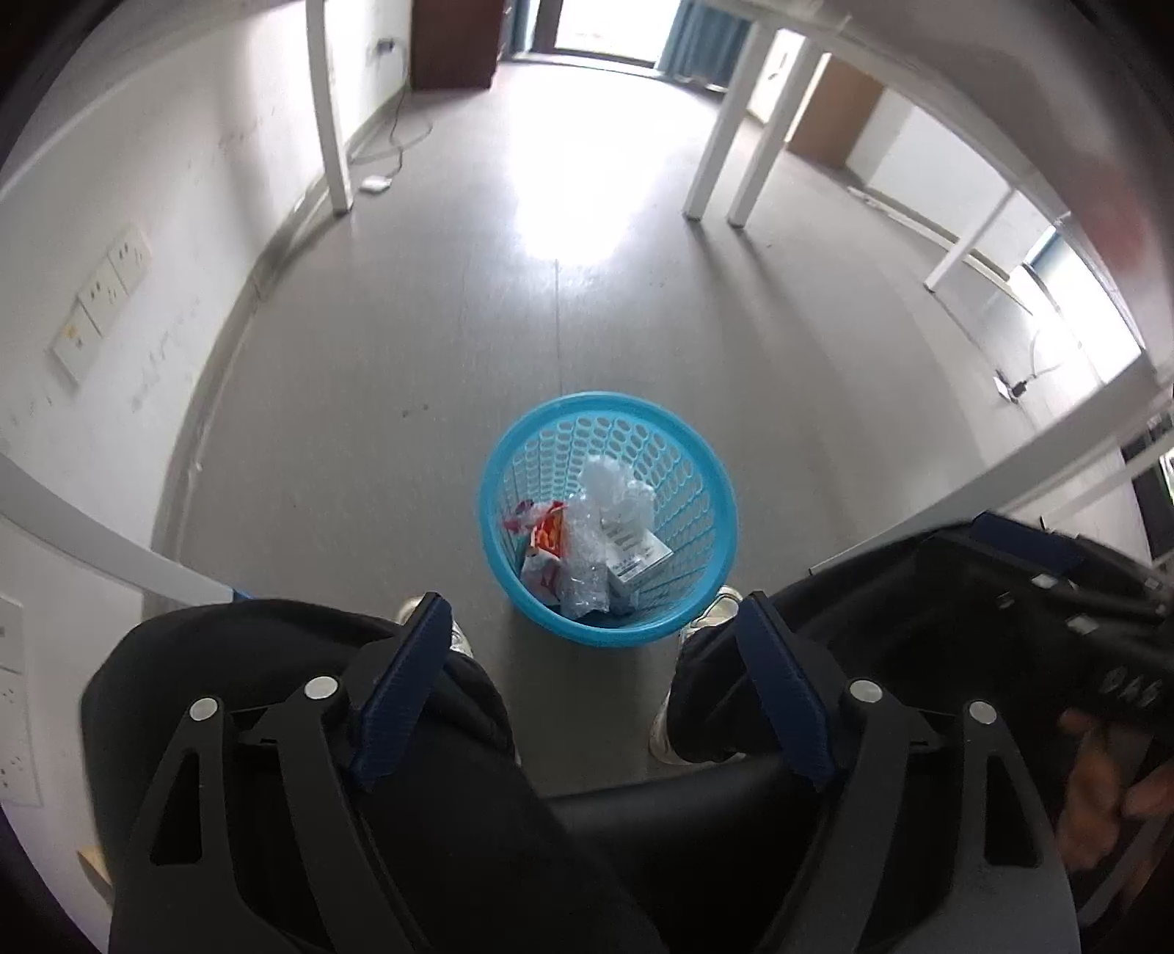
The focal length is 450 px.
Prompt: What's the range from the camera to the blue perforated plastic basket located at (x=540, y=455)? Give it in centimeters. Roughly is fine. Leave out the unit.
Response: 55

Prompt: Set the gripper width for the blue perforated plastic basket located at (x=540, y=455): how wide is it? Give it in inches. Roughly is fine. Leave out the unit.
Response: 10

